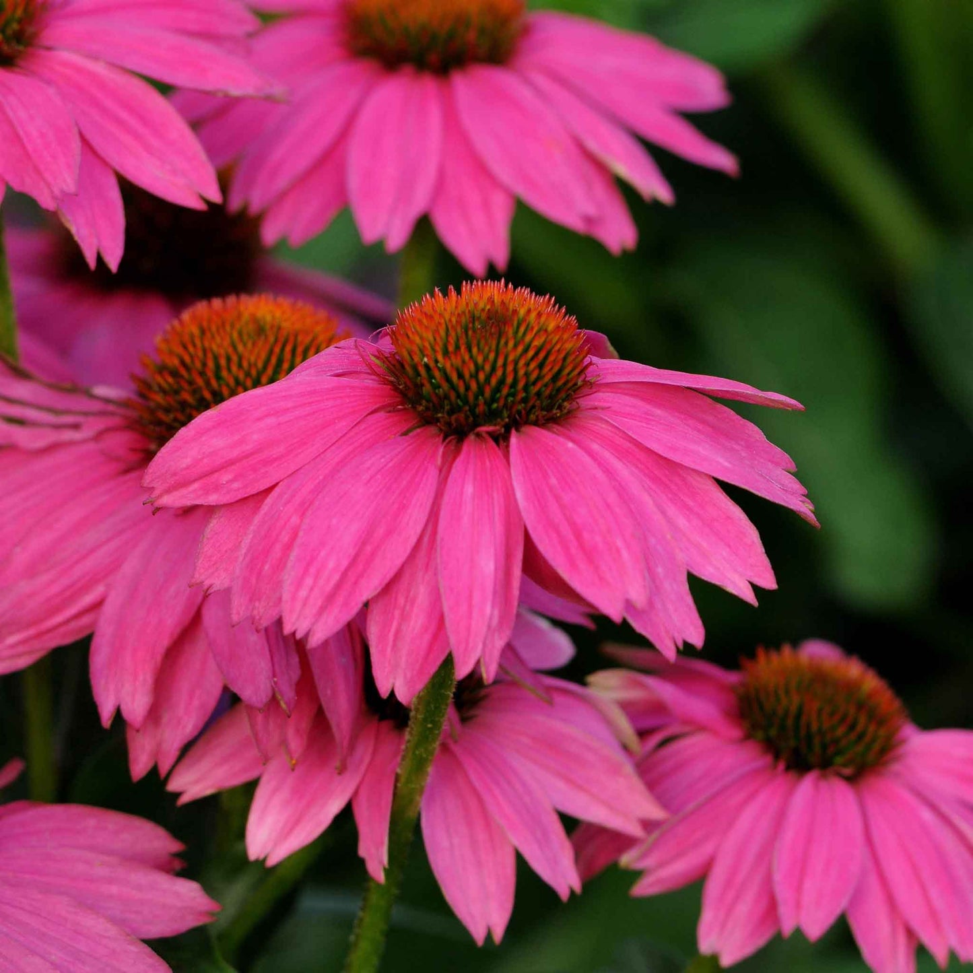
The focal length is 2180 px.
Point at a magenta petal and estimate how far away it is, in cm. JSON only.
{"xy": [259, 439], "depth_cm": 29.3}
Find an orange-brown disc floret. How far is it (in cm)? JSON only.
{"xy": [225, 357], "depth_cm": 34.6}
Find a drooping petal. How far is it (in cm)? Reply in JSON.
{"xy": [479, 555], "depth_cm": 27.9}
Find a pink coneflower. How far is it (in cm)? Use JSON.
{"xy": [476, 483], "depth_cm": 28.9}
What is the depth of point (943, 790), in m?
0.364
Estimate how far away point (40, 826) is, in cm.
31.7
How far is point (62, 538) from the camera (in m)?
0.336
